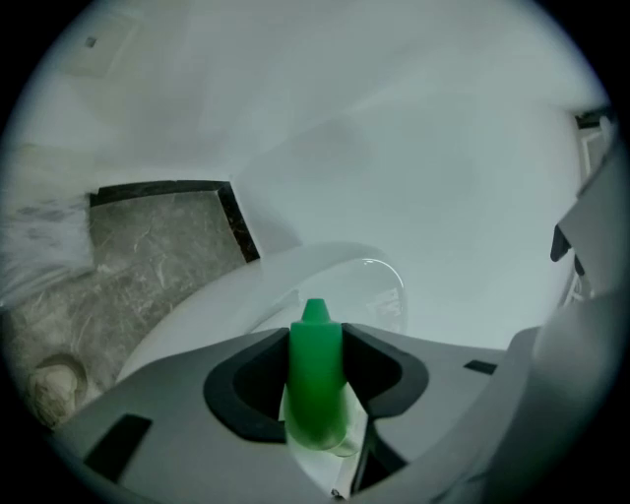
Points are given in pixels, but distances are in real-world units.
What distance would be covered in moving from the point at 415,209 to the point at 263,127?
2.378 feet

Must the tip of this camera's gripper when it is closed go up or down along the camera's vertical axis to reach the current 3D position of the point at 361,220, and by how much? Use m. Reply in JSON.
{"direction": "up", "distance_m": 0.182}

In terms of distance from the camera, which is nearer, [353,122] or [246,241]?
[353,122]

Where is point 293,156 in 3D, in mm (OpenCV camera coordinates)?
(-93, -392, 544)

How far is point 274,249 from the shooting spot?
66.1 cm

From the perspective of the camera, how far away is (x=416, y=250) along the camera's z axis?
1.975 feet

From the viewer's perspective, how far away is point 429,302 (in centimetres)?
68.1

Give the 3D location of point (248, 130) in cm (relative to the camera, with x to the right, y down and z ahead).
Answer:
(-27.4, -48.9, 46.9)

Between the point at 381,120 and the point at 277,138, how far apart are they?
16.98 inches

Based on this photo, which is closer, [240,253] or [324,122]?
[324,122]

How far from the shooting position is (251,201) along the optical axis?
24.19 inches

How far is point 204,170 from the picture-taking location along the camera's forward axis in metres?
0.446

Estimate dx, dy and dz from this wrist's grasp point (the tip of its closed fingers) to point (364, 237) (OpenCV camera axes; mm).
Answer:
(200, -113, 513)

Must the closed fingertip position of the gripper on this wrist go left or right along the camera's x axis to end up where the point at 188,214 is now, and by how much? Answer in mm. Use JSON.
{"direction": "left", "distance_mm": 487}

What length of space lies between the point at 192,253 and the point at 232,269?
0.179 metres

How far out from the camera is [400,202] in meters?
0.547

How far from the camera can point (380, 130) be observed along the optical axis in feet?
1.516

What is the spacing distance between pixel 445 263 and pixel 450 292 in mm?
205

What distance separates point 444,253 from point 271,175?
0.865 m

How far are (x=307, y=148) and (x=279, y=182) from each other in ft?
0.602

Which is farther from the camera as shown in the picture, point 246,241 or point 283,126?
point 246,241

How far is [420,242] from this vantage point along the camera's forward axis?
23.06 inches

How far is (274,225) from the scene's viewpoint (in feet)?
2.084

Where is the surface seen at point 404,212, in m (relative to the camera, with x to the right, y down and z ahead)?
(0.366, -0.165, 0.558)

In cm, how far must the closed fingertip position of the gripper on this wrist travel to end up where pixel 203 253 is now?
56.7
